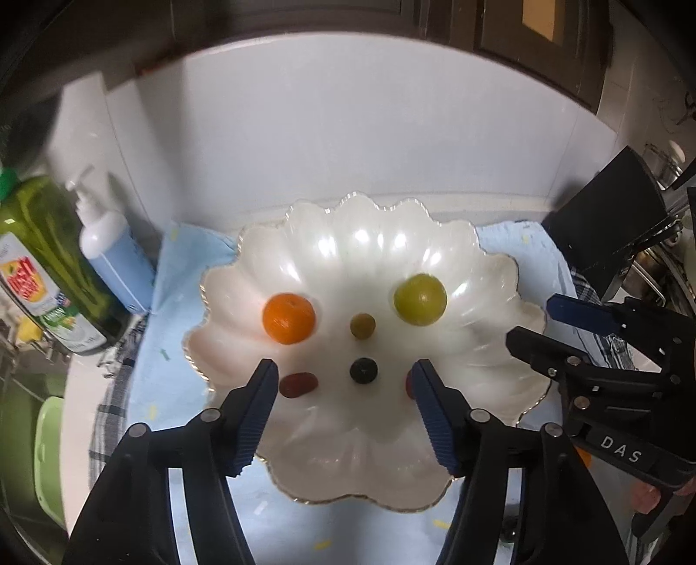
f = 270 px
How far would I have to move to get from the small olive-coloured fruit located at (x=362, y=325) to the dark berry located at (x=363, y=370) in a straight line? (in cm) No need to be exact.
approximately 4 cm
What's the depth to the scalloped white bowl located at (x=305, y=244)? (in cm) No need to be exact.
approximately 27 cm
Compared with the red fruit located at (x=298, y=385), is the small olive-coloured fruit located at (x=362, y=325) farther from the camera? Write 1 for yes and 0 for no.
1
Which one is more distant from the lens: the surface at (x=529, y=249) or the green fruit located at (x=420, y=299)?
the surface at (x=529, y=249)
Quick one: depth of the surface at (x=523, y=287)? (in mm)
approximately 278 mm
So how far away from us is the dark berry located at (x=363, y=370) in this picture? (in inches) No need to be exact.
approximately 8 in
